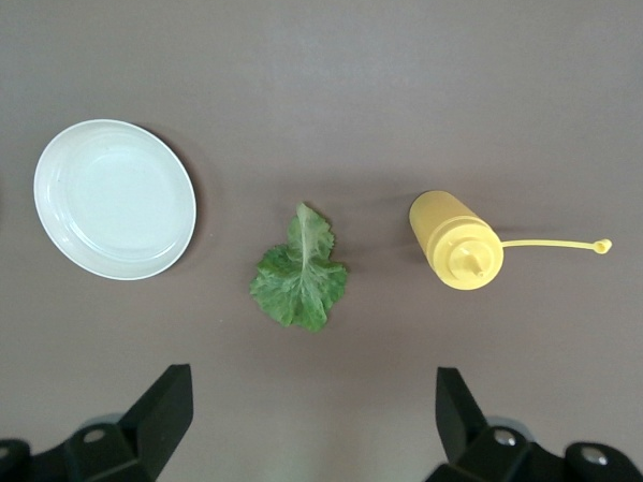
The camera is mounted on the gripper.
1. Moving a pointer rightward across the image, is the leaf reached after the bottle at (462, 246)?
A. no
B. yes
A.
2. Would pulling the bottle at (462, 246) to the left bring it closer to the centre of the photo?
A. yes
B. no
A.
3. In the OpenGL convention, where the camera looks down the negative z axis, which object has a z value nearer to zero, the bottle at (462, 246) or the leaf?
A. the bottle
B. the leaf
A.
